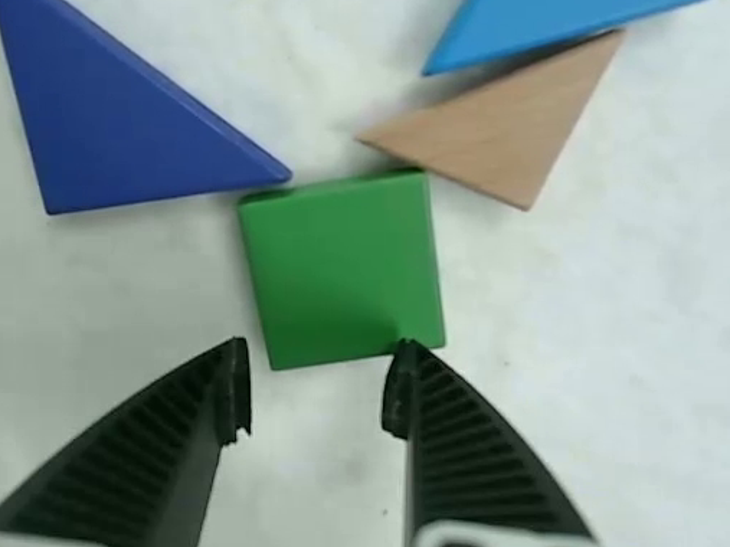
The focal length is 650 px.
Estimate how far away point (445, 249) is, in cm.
12.8
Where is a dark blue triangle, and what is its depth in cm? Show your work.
Position in the image: (117, 136)
Edges: (41, 190), (140, 58)
Apparent size = √((140 − 41)² + (190 − 58)²) = 165 px
Actual size ≈ 3.2 cm
Distance = focal length × actual size / apparent size = 650 × 3.2 / 165 = 12.6 cm
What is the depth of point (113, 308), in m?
0.138
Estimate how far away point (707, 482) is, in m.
0.140
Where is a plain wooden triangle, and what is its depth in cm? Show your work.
Position in the image: (494, 138)
Edges: (491, 84), (536, 198)
Apparent size = √((536 − 491)² + (198 − 84)²) = 123 px
Actual size ≈ 2.2 cm
Distance = focal length × actual size / apparent size = 650 × 2.2 / 123 = 11.6 cm
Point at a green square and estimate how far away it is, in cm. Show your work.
Position in the image: (341, 251)
Edges: (253, 283), (436, 257)
Apparent size = √((436 − 253)² + (283 − 257)²) = 185 px
Actual size ≈ 3.5 cm
Distance = focal length × actual size / apparent size = 650 × 3.5 / 185 = 12.3 cm
